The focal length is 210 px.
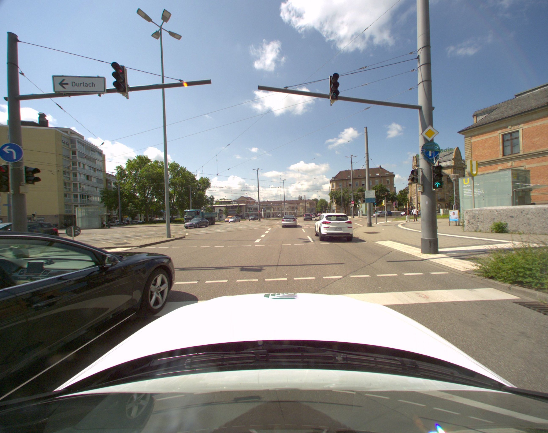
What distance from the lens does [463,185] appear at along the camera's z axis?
18925 mm

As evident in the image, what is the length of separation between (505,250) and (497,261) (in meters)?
0.46

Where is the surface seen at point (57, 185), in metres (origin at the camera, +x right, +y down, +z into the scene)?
(-50.46, -6.79, 47.05)

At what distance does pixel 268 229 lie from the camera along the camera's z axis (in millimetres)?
21246

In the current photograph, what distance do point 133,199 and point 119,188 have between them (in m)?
6.21

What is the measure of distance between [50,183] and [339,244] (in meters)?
66.2

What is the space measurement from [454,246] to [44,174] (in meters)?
71.7

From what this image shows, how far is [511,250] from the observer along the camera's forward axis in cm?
468

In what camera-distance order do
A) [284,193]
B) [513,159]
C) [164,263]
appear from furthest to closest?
[284,193] → [513,159] → [164,263]

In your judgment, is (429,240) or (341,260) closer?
(341,260)

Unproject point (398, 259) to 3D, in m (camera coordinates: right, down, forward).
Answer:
(4.01, 1.44, 6.81)

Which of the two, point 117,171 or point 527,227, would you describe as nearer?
point 527,227

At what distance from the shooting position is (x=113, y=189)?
57765 mm

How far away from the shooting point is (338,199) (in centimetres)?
7920

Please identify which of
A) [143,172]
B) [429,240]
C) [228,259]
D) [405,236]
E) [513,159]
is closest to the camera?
[228,259]

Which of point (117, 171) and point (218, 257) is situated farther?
point (117, 171)

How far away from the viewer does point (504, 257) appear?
14.6 feet

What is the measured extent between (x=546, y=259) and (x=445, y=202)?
313 feet

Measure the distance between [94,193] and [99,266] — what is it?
75.3 meters

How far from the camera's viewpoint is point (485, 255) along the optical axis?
4537 mm

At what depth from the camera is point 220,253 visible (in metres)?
8.31

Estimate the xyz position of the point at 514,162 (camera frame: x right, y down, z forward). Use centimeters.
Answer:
(2536, -561, 2199)

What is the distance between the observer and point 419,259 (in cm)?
673
